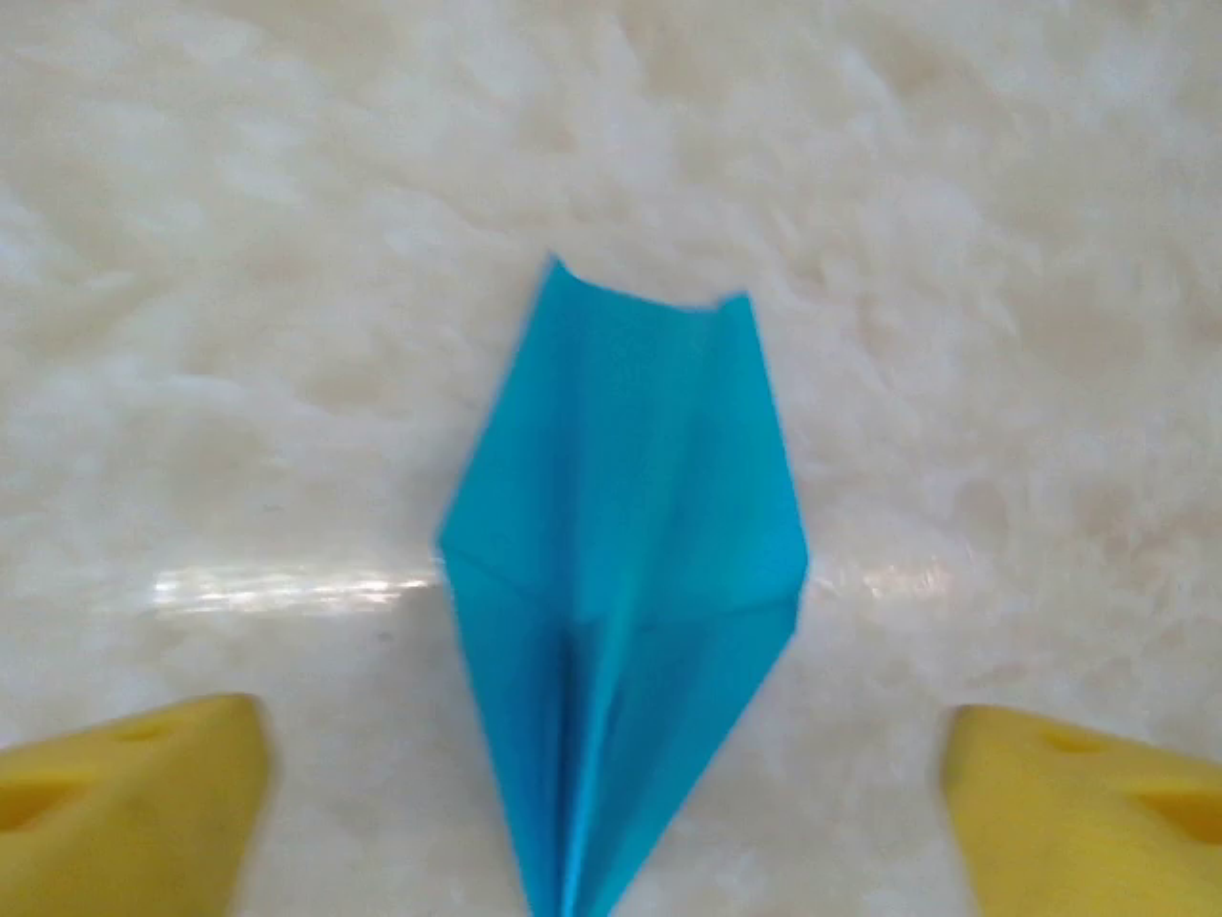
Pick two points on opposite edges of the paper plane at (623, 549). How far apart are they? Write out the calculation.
Physical size: about 16.9 cm
Edges: (557, 262), (682, 801)
Size in the image = sqrt((682 - 557)^2 + (801 - 262)^2) = 553 px
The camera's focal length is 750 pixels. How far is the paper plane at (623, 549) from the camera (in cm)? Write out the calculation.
Distance from the camera = focal length * physical size / size in the image = 750 * 16.9 / 553 = 22.9 cm
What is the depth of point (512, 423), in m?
0.23
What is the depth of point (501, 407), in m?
0.23
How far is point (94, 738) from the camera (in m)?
0.08
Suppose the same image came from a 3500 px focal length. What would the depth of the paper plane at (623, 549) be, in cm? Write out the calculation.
Distance from the camera = focal length * physical size / size in the image = 3500 * 16.9 / 553 = 107.0 cm
